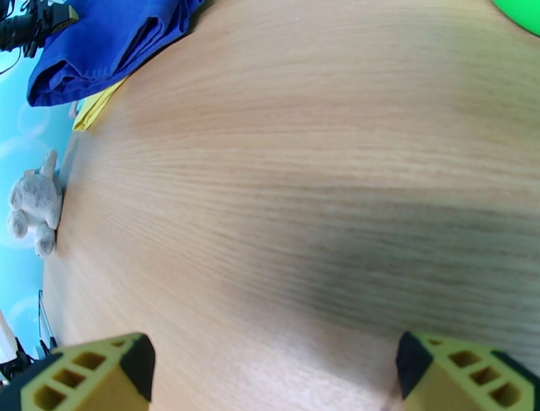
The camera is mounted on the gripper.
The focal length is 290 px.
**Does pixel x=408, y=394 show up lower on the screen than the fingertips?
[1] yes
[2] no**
1

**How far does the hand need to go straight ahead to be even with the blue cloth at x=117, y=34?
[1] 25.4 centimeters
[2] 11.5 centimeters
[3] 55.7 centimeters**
1

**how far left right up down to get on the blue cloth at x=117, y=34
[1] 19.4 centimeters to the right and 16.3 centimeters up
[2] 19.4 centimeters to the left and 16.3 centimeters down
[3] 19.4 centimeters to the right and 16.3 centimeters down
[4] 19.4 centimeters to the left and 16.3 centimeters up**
4

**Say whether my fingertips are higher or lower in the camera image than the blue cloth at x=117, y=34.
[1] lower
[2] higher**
1

